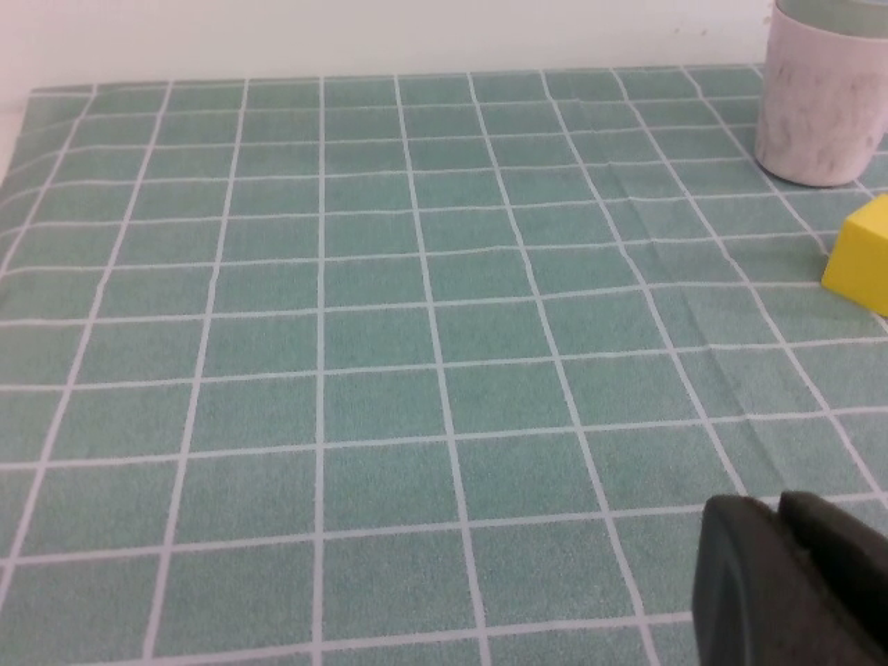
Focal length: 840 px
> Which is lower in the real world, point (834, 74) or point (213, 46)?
point (213, 46)
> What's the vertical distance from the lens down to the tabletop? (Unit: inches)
9.1
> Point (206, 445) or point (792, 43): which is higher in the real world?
point (792, 43)
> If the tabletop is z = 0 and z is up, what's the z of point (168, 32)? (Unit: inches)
1.2
